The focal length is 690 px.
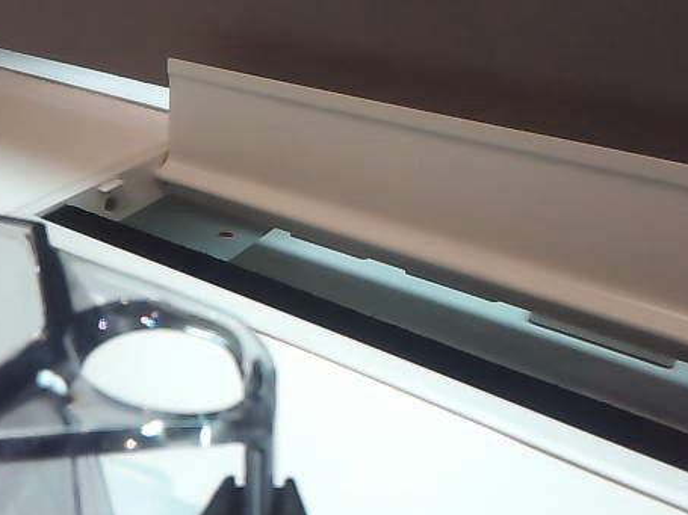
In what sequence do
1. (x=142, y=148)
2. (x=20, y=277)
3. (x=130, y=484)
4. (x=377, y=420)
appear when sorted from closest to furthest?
(x=130, y=484), (x=377, y=420), (x=20, y=277), (x=142, y=148)

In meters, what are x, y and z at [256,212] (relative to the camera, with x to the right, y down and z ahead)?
(-0.044, -0.023, 0.343)

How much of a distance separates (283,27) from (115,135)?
0.437 ft

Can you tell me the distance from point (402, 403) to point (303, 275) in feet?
0.283

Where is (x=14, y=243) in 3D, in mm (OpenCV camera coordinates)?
(-150, -6, 310)

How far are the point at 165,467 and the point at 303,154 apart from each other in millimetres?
185

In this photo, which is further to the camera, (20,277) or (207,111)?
(207,111)

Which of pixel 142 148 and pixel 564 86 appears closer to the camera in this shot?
pixel 564 86

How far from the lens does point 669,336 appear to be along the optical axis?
10.48 inches

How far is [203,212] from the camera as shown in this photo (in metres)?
0.342

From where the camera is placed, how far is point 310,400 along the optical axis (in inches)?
8.98

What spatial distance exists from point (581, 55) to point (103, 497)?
24.6 cm

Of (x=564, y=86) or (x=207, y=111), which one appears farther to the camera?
(x=207, y=111)

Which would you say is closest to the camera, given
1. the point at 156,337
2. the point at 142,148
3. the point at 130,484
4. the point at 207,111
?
the point at 130,484

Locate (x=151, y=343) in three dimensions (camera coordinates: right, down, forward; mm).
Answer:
(-70, 31, 250)

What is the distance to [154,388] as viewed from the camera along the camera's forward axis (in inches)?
9.02

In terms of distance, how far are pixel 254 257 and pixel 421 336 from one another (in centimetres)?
8.8

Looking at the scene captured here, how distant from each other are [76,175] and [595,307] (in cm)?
27.1

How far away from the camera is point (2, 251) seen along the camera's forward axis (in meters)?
0.302

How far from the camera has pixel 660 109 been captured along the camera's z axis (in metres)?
0.286

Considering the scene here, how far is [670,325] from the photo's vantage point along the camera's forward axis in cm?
27.2

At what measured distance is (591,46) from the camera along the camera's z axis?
28.7 cm

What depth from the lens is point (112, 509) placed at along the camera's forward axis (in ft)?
0.617
